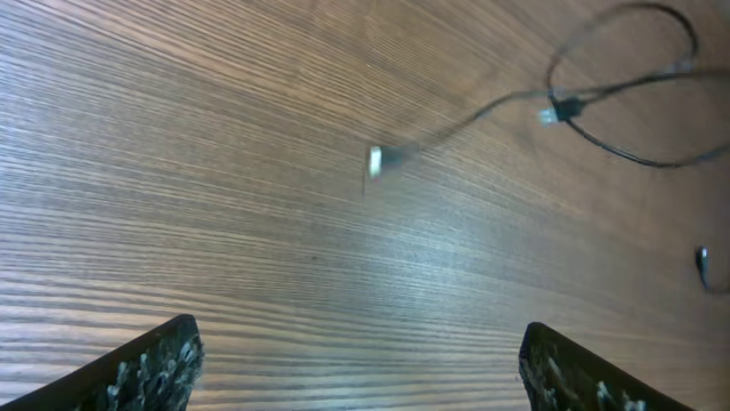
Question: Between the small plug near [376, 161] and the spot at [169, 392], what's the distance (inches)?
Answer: About 8.1 in

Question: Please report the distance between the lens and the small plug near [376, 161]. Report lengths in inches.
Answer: About 10.5 in

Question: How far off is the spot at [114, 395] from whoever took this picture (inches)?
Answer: About 2.5 in

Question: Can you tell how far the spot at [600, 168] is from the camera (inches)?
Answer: About 16.5 in

